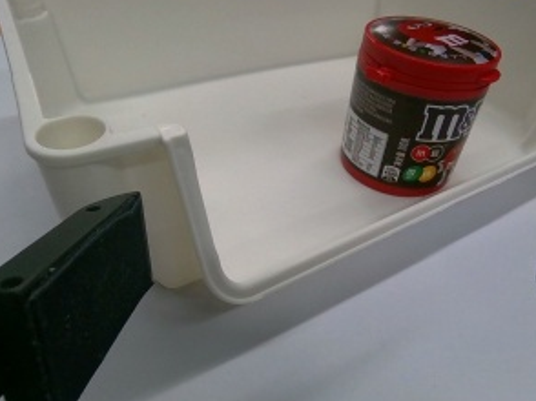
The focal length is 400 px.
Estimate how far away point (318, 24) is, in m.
0.32
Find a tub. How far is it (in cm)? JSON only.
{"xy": [416, 108], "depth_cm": 18.1}
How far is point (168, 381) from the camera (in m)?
0.14
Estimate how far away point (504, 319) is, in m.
0.17
